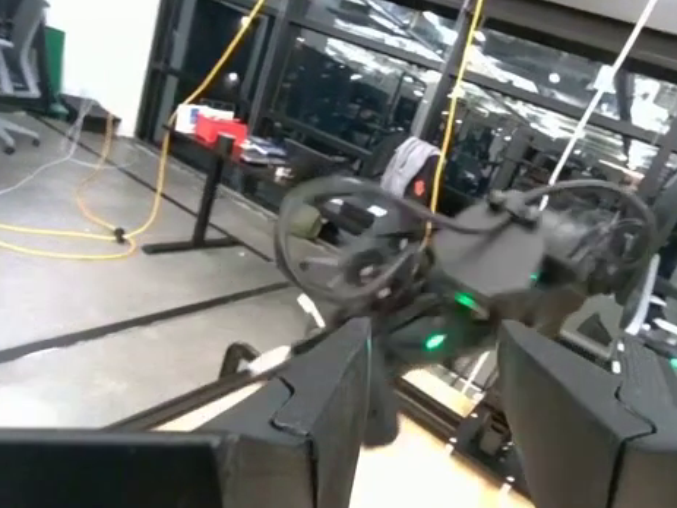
Q1. Where along the depth axis is the spot at pixel (142, 109), counting from the camera?
A1. 5.24 meters.

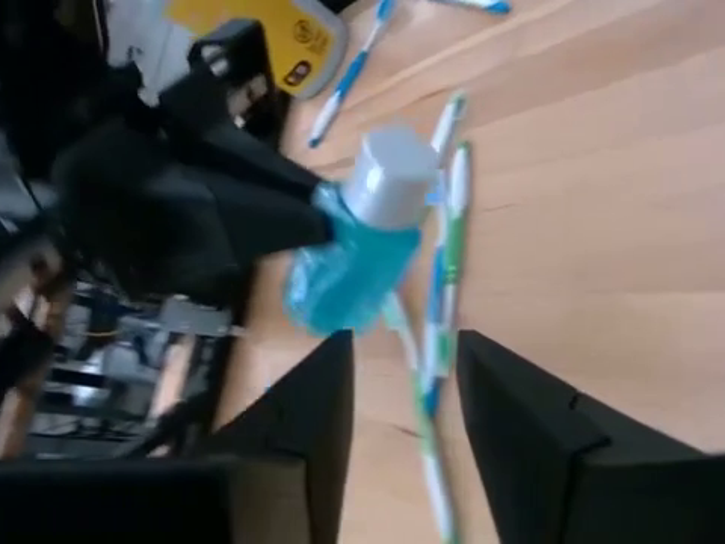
Q2. Where along the depth axis is the spot at pixel (487, 195), counting from the camera?
A2. 0.36 meters.

